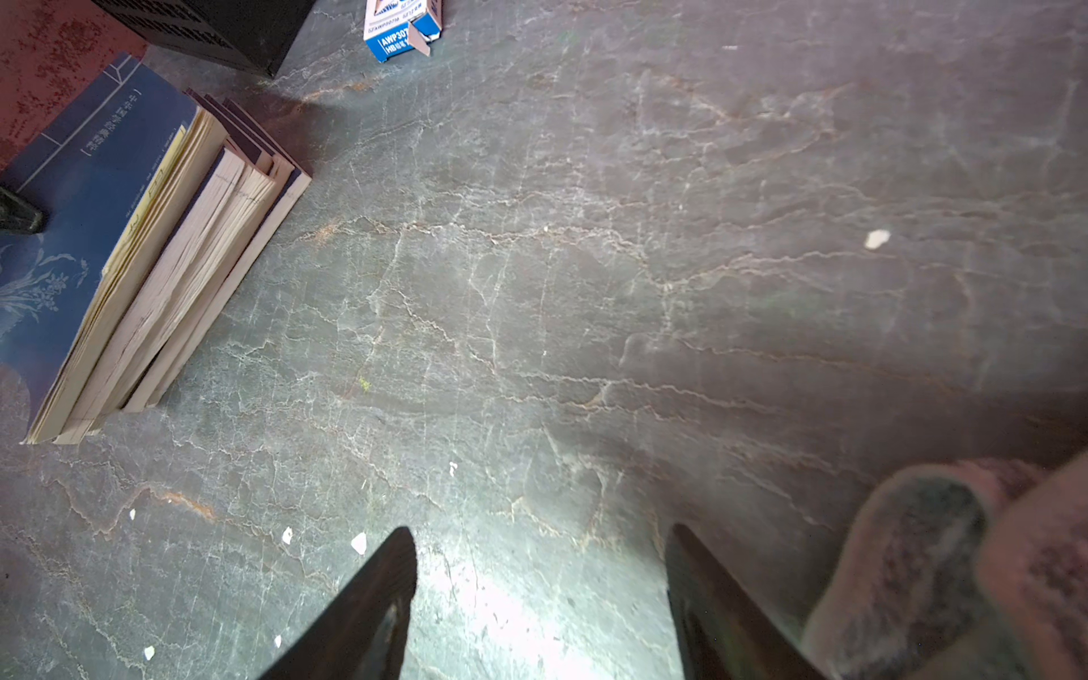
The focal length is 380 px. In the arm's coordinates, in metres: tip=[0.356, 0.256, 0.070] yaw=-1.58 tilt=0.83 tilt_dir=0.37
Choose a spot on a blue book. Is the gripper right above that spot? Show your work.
Blue book: at (85, 171)
Spot straight below the gripper: (595, 520)
Offset right in the picture: about -0.222 m
Offset up in the picture: about 0.143 m
Picture right, in the arm's axes = (cos(yaw), sin(yaw)) = (cos(-1.58), sin(-1.58)) = (-0.009, -1.000)
Picture up, in the arm's axes = (-sin(yaw), cos(yaw)) = (1.000, -0.009)
Move = offset right * picture right + offset up * picture up = -0.222 * (-0.009, -1.000) + 0.143 * (1.000, -0.009) = (0.145, 0.221) m
New position = tip + move = (0.356, 0.256) + (0.145, 0.221) = (0.501, 0.477) m
Length of the move = sqrt(0.145^2 + 0.221^2) = 0.264 m
Lined up (within 0.02 m)? 0.264 >= 0.02, so no
